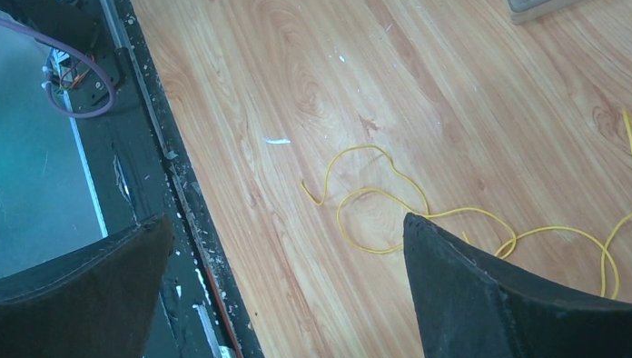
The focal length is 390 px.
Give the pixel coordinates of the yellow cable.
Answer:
(430, 215)

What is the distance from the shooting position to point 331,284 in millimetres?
372

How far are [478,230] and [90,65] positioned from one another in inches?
20.23

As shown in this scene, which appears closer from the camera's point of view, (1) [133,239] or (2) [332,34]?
(1) [133,239]

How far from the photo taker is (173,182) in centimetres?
46.7

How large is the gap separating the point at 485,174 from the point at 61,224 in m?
0.55

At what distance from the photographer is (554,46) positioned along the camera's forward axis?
0.32 metres

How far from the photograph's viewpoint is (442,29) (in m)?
0.35

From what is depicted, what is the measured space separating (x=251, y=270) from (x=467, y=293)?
13.47 inches

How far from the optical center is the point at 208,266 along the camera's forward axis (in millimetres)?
438

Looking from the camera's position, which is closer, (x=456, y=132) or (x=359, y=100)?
(x=456, y=132)

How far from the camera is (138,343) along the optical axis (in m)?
0.12

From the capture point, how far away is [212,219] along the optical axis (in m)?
0.43

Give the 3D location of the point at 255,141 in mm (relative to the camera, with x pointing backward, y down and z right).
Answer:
(-421, -41, -66)

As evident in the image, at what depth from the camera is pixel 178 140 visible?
0.47 meters

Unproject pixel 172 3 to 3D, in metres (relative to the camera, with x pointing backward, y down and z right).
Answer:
(-0.490, -0.226, -0.184)

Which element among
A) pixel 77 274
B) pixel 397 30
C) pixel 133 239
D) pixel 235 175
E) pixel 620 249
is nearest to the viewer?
pixel 77 274

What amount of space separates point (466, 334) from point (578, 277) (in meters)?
0.26
